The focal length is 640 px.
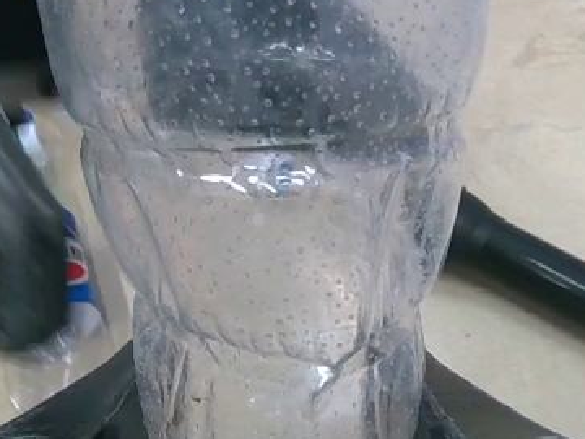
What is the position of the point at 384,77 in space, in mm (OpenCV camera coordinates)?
(10, -15, 68)

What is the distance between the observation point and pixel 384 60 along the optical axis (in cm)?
6.7

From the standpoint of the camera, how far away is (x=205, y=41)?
0.07 meters

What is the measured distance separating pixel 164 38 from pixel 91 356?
1.198ft

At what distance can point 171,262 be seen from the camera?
0.07 meters

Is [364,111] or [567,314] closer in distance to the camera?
[364,111]

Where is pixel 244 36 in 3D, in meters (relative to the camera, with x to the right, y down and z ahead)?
(-0.005, -0.018, 0.065)

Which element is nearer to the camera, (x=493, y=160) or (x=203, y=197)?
(x=203, y=197)

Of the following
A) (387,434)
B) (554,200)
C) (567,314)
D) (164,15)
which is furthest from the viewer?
(554,200)

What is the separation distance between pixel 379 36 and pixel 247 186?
0.82 inches

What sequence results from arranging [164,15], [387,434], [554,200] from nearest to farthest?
[164,15] → [387,434] → [554,200]

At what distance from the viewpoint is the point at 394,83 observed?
6.8 centimetres

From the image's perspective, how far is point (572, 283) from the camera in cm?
33.2

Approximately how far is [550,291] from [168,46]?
0.31m

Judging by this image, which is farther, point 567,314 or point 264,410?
point 567,314

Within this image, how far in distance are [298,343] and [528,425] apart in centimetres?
3.4

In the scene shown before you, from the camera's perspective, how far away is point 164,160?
7.0 centimetres

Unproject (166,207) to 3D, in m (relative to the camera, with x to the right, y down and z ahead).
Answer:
(-0.014, -0.001, 0.073)

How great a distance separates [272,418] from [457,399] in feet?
0.09

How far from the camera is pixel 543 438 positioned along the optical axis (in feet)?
0.25

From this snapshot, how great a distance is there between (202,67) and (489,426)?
0.06 metres

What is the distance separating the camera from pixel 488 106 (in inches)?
17.50

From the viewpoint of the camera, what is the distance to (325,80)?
66 mm
